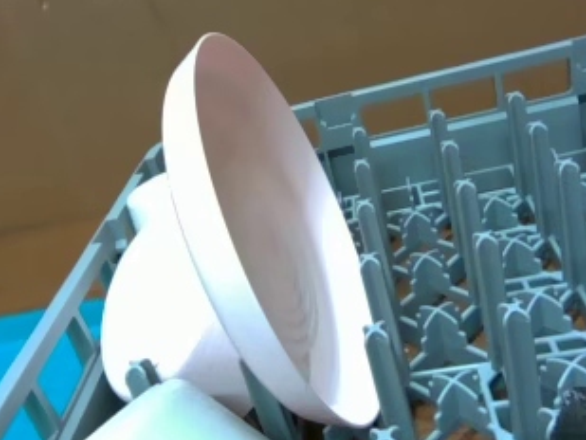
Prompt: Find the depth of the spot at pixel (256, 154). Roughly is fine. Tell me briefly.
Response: The depth is 33 cm.

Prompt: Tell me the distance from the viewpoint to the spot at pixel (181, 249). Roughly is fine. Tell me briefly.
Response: I'd say 31 cm.

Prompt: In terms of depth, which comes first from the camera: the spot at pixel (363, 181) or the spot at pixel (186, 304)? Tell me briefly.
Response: The spot at pixel (186, 304) is closer to the camera.

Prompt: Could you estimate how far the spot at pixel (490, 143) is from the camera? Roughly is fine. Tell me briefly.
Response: Looks like 48 cm.

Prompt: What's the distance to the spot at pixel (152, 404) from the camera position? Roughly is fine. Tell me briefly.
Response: 21 cm or so.

